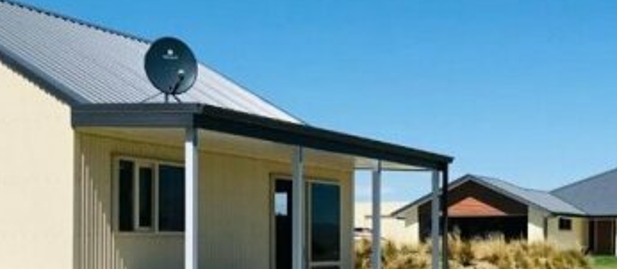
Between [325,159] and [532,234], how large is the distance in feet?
117

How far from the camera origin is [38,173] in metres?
11.9

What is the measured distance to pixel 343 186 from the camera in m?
18.4

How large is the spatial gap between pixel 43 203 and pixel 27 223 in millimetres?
324

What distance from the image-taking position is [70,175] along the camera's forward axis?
38.2ft

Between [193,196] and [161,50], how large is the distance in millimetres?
2150

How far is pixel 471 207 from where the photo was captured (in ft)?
169

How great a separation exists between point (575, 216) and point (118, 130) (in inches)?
1835

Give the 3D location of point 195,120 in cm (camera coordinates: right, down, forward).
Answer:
(-112, -14, 1106)

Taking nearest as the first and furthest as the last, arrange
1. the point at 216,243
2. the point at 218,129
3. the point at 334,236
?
the point at 218,129 < the point at 216,243 < the point at 334,236

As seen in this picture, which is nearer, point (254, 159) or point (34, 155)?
point (34, 155)

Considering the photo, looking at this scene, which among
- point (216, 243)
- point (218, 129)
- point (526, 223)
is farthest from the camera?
point (526, 223)

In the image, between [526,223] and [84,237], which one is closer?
[84,237]

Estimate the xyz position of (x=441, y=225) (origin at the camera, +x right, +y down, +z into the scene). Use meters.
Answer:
(2.10, 1.44, 17.92)

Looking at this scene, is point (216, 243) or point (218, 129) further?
point (216, 243)

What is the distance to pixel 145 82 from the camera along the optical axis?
48.0 feet

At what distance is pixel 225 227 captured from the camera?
48.7 ft

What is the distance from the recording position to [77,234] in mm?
11652

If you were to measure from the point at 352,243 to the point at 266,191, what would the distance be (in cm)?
327

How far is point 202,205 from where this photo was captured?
1423 centimetres

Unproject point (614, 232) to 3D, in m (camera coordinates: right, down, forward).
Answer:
(15.69, 5.06, 58.77)

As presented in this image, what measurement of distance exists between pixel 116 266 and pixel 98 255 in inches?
14.9

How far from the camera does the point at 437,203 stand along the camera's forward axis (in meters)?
17.3
